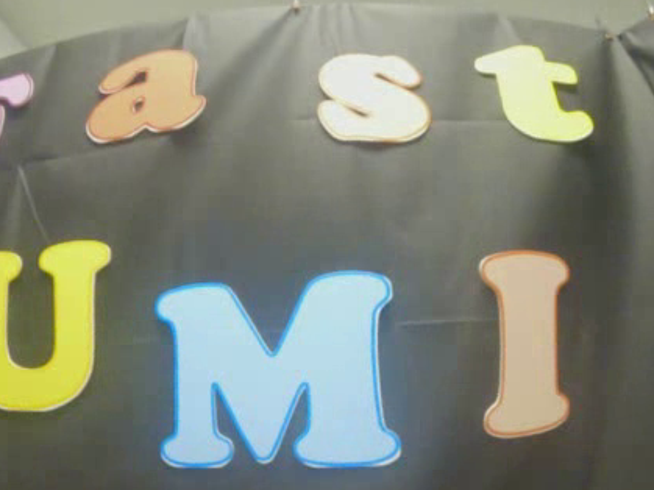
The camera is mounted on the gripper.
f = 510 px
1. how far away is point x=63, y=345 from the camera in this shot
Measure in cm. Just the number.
71.7
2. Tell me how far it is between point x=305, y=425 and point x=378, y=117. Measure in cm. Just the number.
61.0
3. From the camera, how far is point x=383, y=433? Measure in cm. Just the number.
65.9
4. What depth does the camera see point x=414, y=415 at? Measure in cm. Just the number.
67.3
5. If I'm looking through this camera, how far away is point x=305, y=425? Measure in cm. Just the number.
67.0
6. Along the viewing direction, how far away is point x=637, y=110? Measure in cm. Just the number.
87.9
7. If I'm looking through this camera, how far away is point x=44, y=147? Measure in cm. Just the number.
87.7
